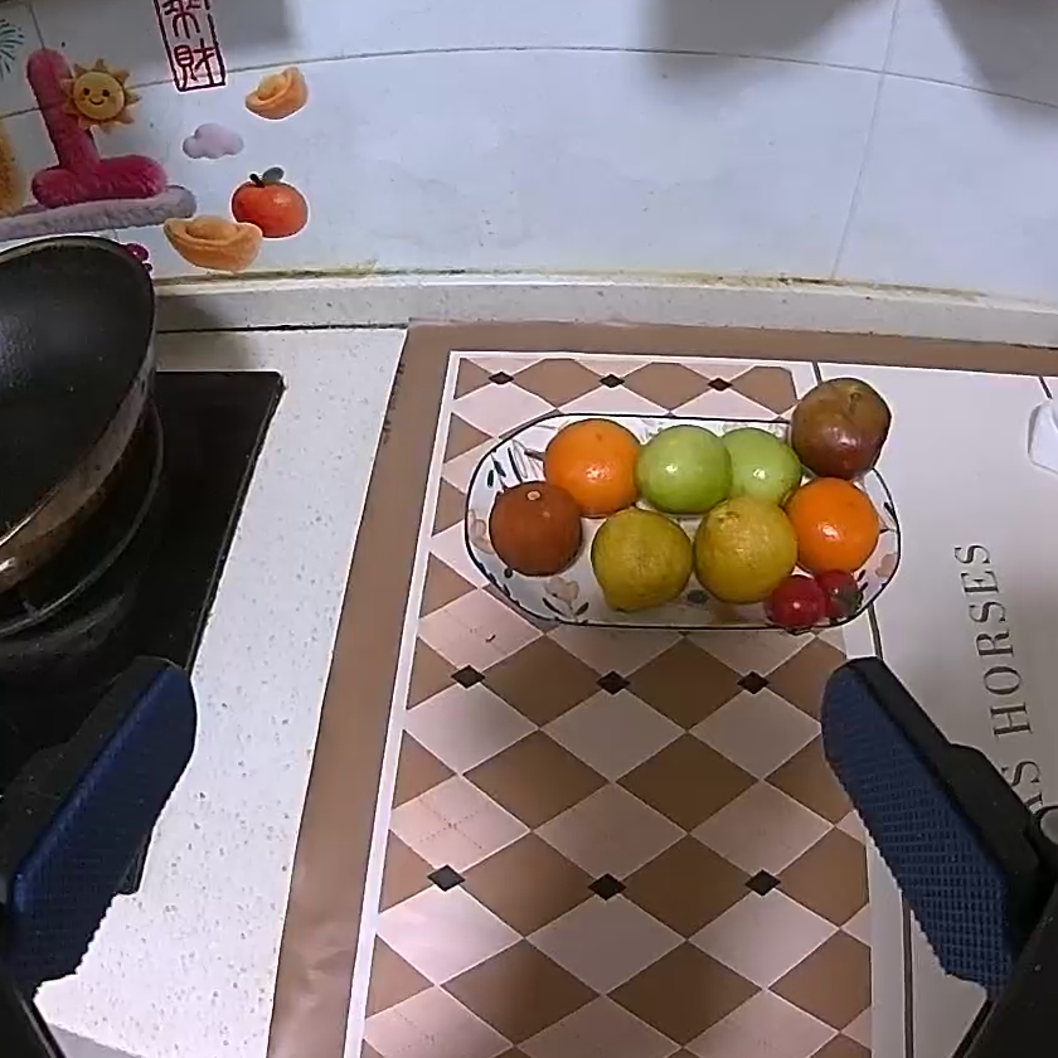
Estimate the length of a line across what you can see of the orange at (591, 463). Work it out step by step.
True size ~ 5.9 cm
Edges: (591, 418), (591, 517)
Apparent size = 517 - 418 = 99 px
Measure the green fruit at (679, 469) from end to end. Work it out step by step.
True size ~ 5.6 cm
Edges: (636, 469), (731, 469)
Apparent size = 731 - 636 = 95 px
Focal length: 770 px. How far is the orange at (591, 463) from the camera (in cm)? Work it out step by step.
Depth = focal length * true size / apparent size = 770 * 5.9 / 99 = 45.9 cm
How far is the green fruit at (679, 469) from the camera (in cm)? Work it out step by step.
Depth = focal length * true size / apparent size = 770 * 5.6 / 95 = 45.4 cm
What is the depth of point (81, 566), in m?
0.404
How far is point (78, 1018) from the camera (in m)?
0.283
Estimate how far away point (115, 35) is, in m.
0.432
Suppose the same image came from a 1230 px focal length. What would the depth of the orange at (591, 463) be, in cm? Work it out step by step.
Depth = focal length * true size / apparent size = 1230 * 5.9 / 99 = 73.3 cm
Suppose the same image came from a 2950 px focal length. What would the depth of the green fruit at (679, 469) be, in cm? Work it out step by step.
Depth = focal length * true size / apparent size = 2950 * 5.6 / 95 = 173.9 cm
